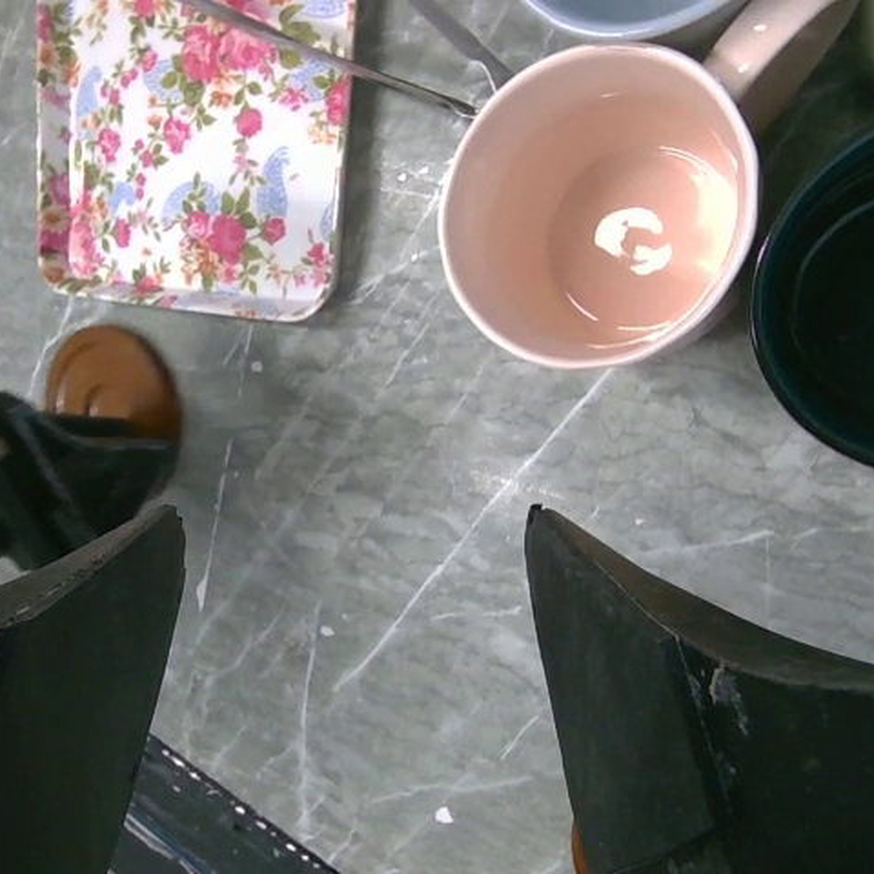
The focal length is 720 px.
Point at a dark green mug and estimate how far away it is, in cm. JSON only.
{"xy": [849, 301], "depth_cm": 23.6}
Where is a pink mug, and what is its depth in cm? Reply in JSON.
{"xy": [598, 213], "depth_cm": 27.2}
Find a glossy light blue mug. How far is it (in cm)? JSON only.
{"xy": [687, 26], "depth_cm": 17.5}
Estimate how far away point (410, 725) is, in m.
0.355
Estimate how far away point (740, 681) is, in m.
0.062
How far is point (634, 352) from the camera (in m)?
0.196
